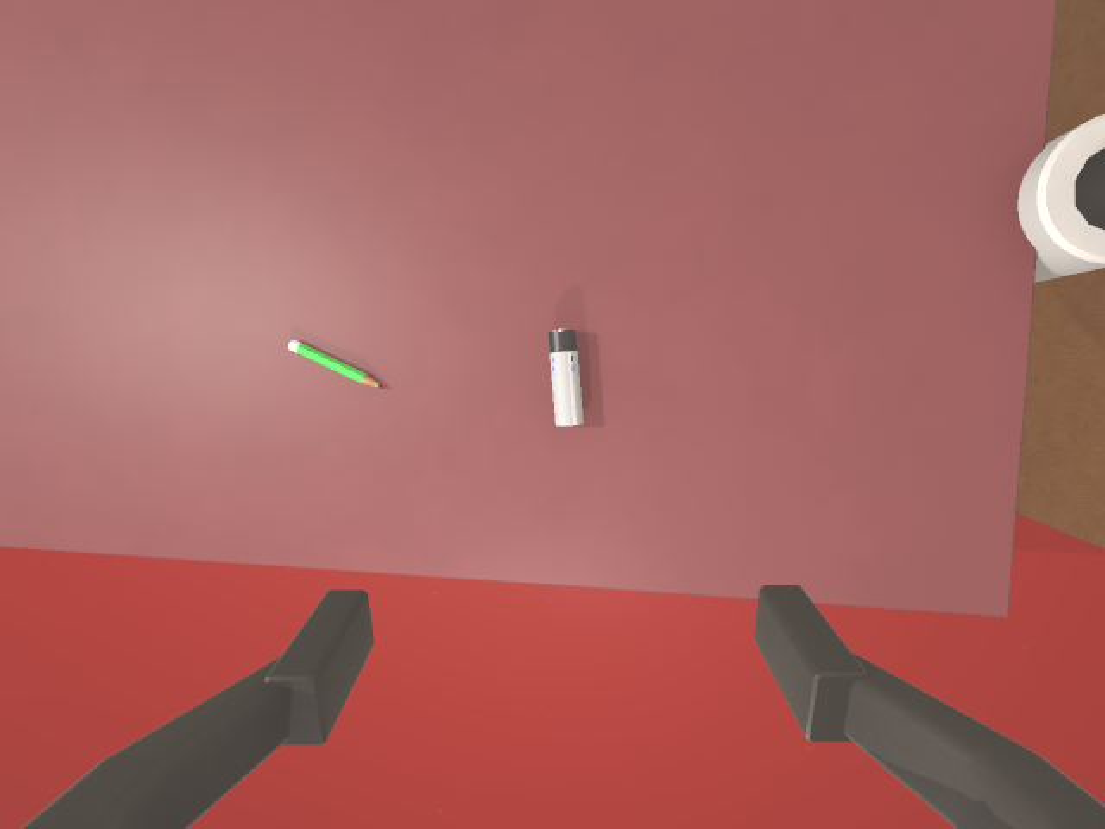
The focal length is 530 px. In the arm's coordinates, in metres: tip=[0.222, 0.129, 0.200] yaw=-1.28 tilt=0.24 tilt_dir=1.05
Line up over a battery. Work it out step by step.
Battery: pixel (565, 377)
Going straight down, the gripper lands at: (625, 435)
Offset right in the image ≈ -0.043 m
Offset up in the image ≈ 0.045 m
Image right, in the arm's axes = (cos(yaw), sin(yaw)) = (cos(-1.28), sin(-1.28)) = (0.287, -0.958)
Image up, in the arm's axes = (-sin(yaw), cos(yaw)) = (0.958, 0.287)
Move = offset right × image right + offset up × image up = -0.043 × (0.287, -0.958) + 0.045 × (0.958, 0.287) = (0.031, 0.054) m
Target = tip + move = (0.222, 0.129) + (0.031, 0.054) = (0.253, 0.183) m
Distance to move = √(0.031² + 0.054²) = 0.062 m
Lined up already (within 0.02 m)? 0.062 ≥ 0.02, so no
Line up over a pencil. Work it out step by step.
Pencil: pixel (332, 363)
Going straight down, the gripper lands at: (625, 435)
Offset right in the image ≈ -0.237 m
Offset up in the image ≈ 0.059 m
Image right, in the arm's axes = (cos(yaw), sin(yaw)) = (cos(-1.28), sin(-1.28)) = (0.287, -0.958)
Image up, in the arm's axes = (-sin(yaw), cos(yaw)) = (0.958, 0.287)
Move = offset right × image right + offset up × image up = -0.237 × (0.287, -0.958) + 0.059 × (0.958, 0.287) = (-0.011, 0.244) m
Target = tip + move = (0.222, 0.129) + (-0.011, 0.244) = (0.211, 0.373) m
Distance to move = √((-0.011)² + 0.244²) = 0.244 m
Lined up already (within 0.02 m)? 0.244 ≥ 0.02, so no
